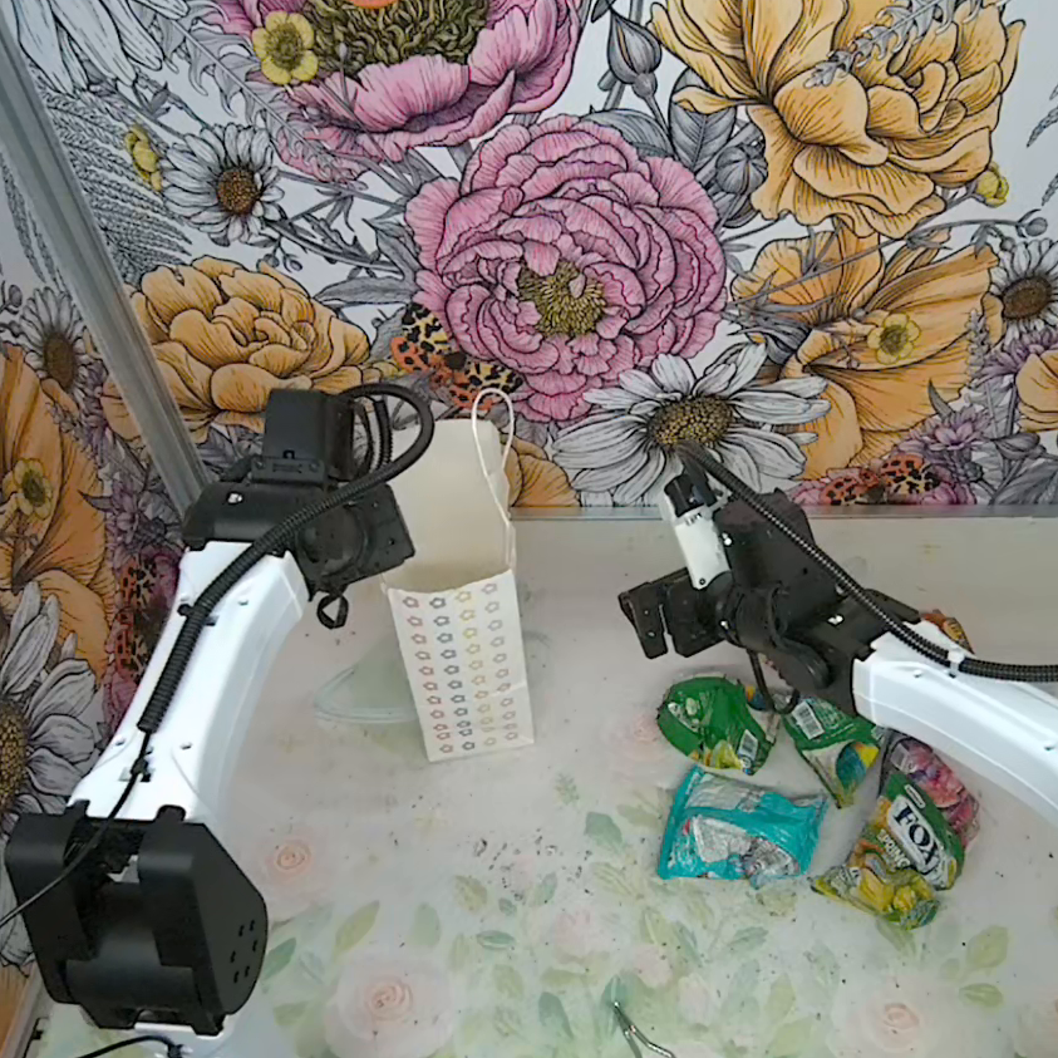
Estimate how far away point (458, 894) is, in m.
0.914
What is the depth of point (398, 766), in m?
1.001
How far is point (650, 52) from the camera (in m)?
0.860
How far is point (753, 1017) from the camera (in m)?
0.845
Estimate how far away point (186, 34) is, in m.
0.842
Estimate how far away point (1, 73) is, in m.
0.829
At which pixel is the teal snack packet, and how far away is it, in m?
(718, 827), 0.900 m
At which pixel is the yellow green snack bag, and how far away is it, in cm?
(921, 825), 85.0 cm
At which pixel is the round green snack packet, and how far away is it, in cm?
(707, 717), 97.1 cm
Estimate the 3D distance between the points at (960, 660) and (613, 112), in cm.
62.6
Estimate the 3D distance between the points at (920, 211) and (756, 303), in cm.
18.7
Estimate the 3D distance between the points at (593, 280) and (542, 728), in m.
0.484
